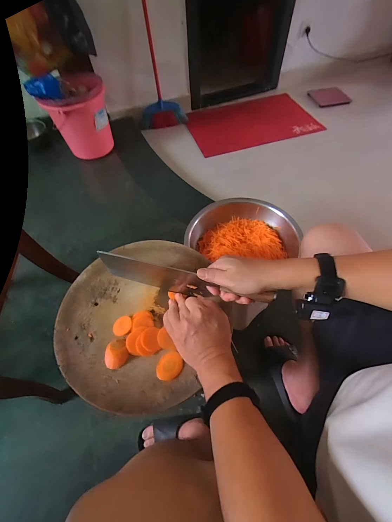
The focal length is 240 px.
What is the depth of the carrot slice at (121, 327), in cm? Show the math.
Edge pixels: (122, 316), (122, 336)
Real size: about 3.8 cm
Size in pixels = 336 - 316 = 20 px
Distance = focal length * real size / size in pixels = 240 * 3.8 / 20 = 45.6 cm
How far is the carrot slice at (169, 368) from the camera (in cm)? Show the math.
Edge pixels: (169, 351), (169, 380)
Real size: about 5.2 cm
Size in pixels = 380 - 351 = 29 px
Distance = focal length * real size / size in pixels = 240 * 5.2 / 29 = 43.0 cm
